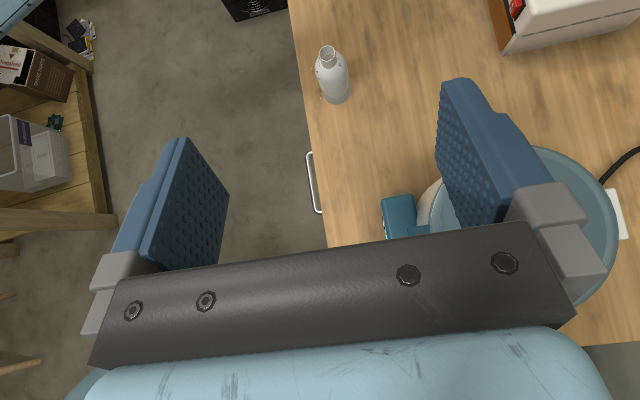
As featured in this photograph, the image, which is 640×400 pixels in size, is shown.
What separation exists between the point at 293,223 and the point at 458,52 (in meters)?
0.861

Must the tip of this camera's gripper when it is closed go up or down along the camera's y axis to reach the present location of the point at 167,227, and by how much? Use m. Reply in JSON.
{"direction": "down", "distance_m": 0.031}

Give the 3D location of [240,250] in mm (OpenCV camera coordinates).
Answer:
(-299, 190, 1181)

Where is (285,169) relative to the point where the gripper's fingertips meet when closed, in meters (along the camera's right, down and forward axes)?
(-0.129, -0.093, 1.051)

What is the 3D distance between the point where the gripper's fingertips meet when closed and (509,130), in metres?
0.068

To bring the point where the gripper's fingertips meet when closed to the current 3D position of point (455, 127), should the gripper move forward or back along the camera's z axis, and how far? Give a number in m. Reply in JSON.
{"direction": "back", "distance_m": 0.031}

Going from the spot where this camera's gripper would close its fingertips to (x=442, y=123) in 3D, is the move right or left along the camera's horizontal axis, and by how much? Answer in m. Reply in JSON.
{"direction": "right", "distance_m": 0.045}

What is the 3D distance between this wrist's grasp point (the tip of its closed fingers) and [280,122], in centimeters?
111.7

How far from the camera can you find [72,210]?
1.203 meters

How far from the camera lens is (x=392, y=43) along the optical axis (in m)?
0.398

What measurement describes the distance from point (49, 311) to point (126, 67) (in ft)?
3.498

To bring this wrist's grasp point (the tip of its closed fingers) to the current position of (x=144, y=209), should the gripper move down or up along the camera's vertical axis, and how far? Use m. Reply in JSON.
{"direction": "down", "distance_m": 0.025}

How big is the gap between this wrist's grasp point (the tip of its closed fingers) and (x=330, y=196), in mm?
264

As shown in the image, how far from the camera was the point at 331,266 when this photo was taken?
0.219ft

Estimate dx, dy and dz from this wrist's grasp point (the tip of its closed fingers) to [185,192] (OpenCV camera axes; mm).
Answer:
(-48, 19, -17)

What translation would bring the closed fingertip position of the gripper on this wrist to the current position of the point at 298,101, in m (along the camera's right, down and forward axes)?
(-0.081, -0.354, 1.068)

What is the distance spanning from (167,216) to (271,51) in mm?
1286

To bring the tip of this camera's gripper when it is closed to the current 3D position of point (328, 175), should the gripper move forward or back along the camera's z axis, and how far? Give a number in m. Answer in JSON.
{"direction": "forward", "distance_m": 0.266}

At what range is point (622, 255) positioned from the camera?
0.335m

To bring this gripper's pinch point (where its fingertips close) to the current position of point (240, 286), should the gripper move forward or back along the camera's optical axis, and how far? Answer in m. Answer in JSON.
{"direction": "back", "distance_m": 0.061}
